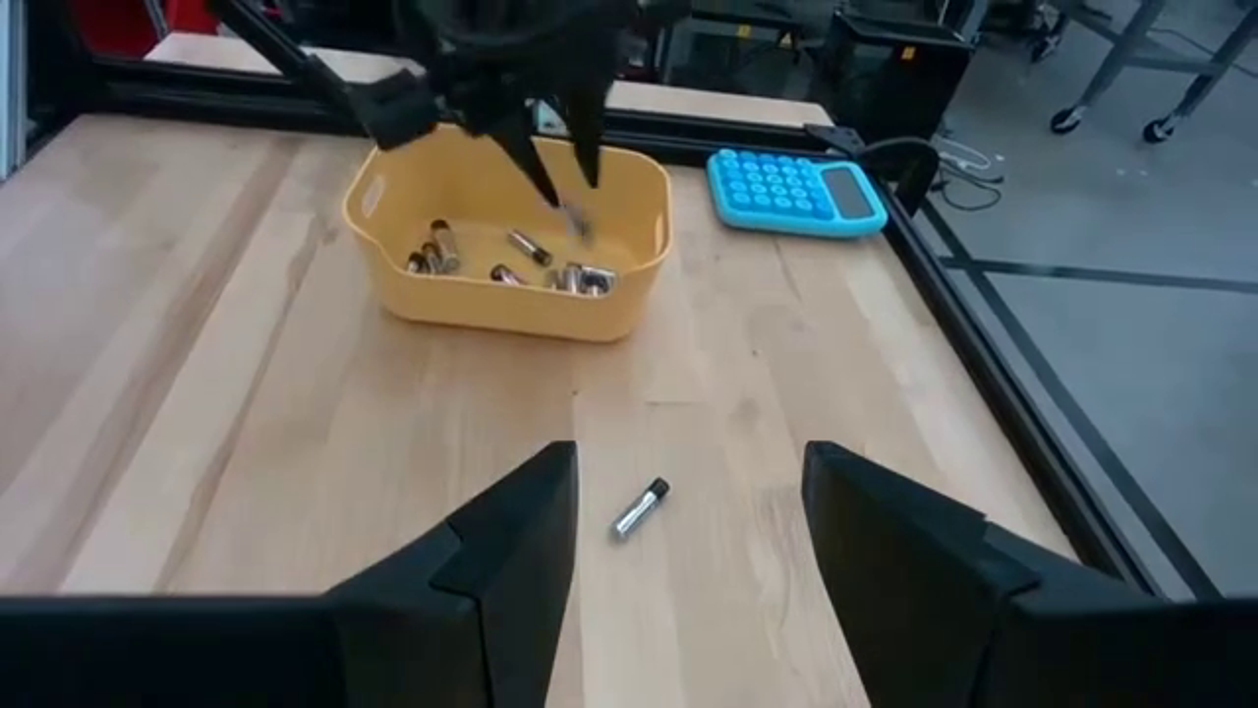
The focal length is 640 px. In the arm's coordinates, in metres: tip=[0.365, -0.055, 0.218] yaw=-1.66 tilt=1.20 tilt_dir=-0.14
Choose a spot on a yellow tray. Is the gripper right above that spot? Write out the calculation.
Yellow tray: pixel (508, 292)
Where the gripper would land: below the image
Error right in the image ≈ -0.068 m
Error up in the image ≈ 0.261 m
Image right, in the arm's axes = (cos(yaw), sin(yaw)) = (cos(-1.66), sin(-1.66)) = (-0.089, -0.996)
Image up, in the arm's axes = (-sin(yaw), cos(yaw)) = (0.996, -0.089)
Move = error right × image right + error up × image up = -0.068 × (-0.089, -0.996) + 0.261 × (0.996, -0.089) = (0.266, 0.044) m
New position = tip + move = (0.365, -0.055) + (0.266, 0.044) = (0.631, -0.011) m
Length of the move = √(0.266² + 0.044²) = 0.270 m
Lined up (within 0.02 m)? 0.270 ≥ 0.02, so no
